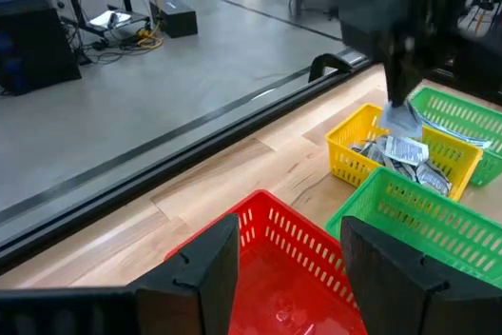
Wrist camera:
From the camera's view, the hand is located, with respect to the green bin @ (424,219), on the left.
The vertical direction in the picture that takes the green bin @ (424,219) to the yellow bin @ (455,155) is up.
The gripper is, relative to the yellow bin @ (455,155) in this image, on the left.
